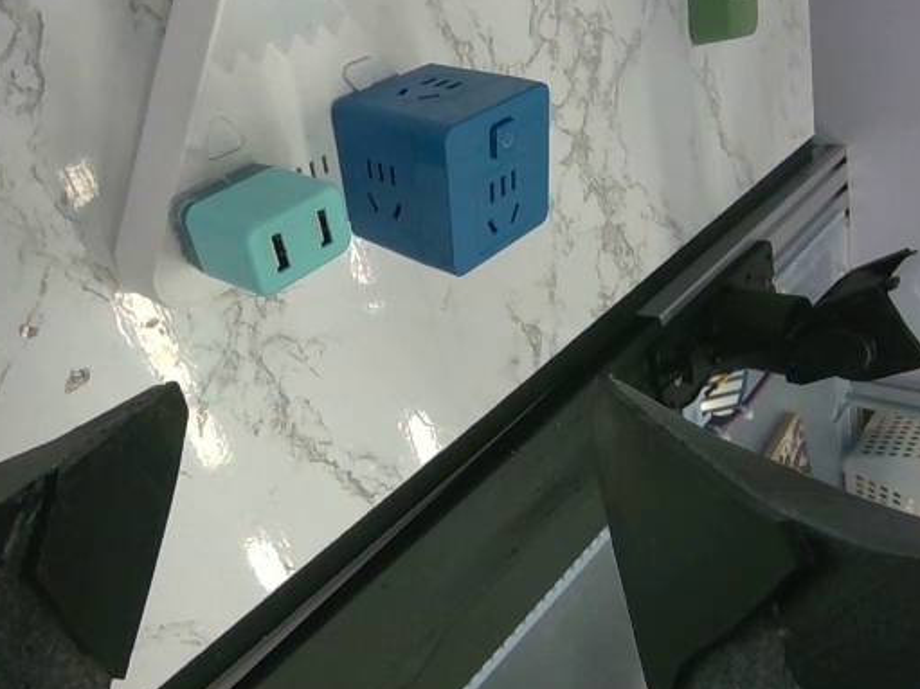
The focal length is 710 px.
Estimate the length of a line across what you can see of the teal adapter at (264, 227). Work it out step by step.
Physical span ≈ 5.5 cm
Opposite edges: (191, 260), (341, 194)
Span in pixels = √((341 − 191)² + (260 − 194)²) = 164 px
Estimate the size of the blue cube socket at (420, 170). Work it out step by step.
Physical span ≈ 8.1 cm
Opposite edges: (341, 170), (548, 170)
Span in pixels = 548 − 341 = 207 px
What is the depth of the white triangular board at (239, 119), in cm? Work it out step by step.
Physical span ≈ 6.8 cm
Opposite edges: (150, 98), (334, 143)
Span in pixels = √((334 − 150)² + (143 − 98)²) = 189 px
Depth = focal length × physical span / span in pixels = 710 × 6.8 / 189 = 25.5 cm
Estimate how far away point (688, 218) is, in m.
0.53
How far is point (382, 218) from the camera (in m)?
0.28
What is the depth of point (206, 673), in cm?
31.6
